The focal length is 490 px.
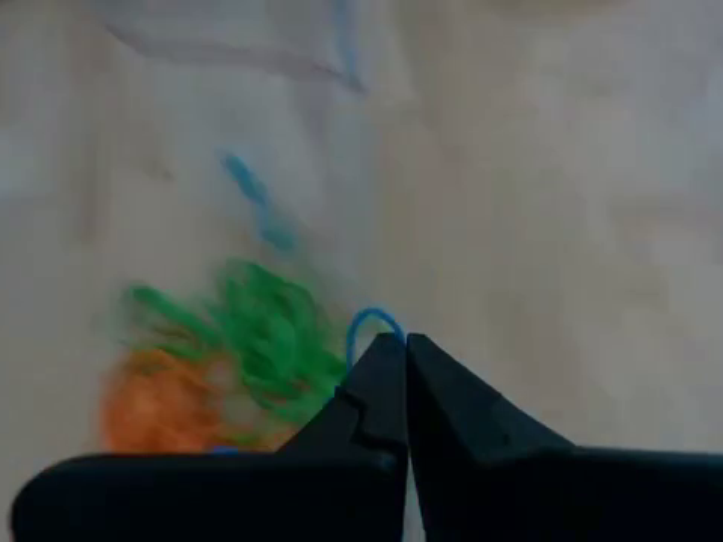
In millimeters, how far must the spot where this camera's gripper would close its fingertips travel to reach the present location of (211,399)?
160

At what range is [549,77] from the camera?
330 mm

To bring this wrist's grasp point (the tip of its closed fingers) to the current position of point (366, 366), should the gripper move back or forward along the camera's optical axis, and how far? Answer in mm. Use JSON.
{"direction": "back", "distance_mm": 23}

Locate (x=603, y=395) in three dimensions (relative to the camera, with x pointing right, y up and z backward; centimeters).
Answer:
(11.7, -6.0, -23.8)

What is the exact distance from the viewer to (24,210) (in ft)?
1.058

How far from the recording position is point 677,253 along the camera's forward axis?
0.267 m

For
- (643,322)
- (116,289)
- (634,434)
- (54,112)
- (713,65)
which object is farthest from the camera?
(54,112)

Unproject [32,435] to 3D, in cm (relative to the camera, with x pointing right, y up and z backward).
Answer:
(-17.6, -8.8, -25.4)

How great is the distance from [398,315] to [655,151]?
187mm

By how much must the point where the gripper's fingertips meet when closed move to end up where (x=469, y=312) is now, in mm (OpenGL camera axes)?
(49, -3, -153)

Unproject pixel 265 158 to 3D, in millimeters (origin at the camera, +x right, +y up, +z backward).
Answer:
(-64, 74, -322)

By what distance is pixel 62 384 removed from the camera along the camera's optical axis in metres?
0.265

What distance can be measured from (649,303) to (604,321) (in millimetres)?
26

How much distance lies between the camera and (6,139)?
0.354m

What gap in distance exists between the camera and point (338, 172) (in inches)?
12.28

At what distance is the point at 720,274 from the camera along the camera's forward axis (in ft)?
0.851

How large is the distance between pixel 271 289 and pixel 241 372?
47 millimetres

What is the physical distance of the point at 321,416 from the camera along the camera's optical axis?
6.9 centimetres

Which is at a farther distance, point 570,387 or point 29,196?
point 29,196

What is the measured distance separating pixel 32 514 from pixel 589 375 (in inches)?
9.84

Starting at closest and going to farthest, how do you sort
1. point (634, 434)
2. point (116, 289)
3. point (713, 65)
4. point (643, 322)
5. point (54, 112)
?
point (634, 434) < point (643, 322) < point (116, 289) < point (713, 65) < point (54, 112)

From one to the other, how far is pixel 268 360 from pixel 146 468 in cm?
21.1

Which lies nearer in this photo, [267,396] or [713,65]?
[267,396]

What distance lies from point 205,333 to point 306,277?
0.063 m

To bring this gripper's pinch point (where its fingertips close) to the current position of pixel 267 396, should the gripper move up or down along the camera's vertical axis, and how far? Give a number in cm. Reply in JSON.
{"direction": "down", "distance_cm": 4.3}

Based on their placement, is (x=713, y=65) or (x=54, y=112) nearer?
(x=713, y=65)

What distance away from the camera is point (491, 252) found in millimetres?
277
